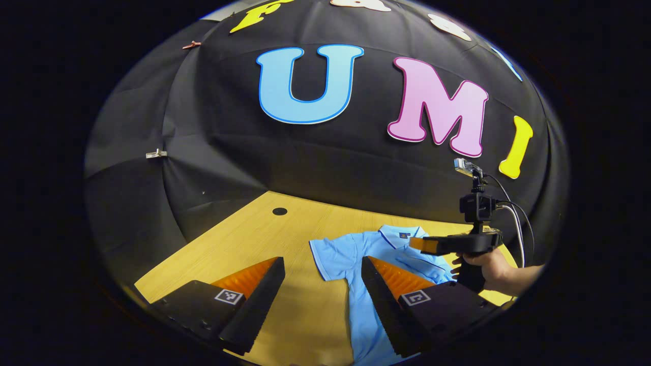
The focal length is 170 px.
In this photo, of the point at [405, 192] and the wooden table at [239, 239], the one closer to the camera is the wooden table at [239, 239].
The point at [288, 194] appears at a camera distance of 66.2 cm.
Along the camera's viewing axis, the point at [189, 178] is 47.8 cm out.
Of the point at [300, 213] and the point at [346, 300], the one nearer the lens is the point at [346, 300].
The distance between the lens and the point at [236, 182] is 59.1 cm.
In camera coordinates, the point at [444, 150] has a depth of 39.4 cm.
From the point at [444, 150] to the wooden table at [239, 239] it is 66.7 cm.
